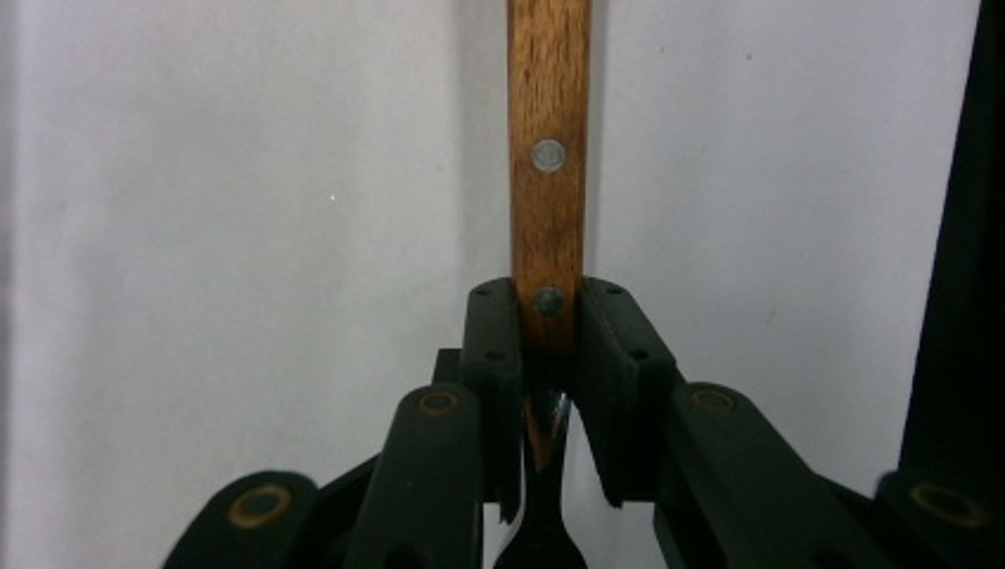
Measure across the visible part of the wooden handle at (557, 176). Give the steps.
True size ≈ 1.1 cm
Edge pixels: (513, 176), (584, 176)
Size in pixels = 584 - 513 = 71 px
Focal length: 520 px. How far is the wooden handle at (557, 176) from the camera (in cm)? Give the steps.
Distance = focal length * true size / size in pixels = 520 * 1.1 / 71 = 8.1 cm
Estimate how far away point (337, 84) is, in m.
0.116
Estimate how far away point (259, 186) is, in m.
0.118
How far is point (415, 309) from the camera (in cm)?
11.8
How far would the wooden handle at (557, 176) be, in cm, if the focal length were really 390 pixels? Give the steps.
Distance = focal length * true size / size in pixels = 390 * 1.1 / 71 = 6.0 cm
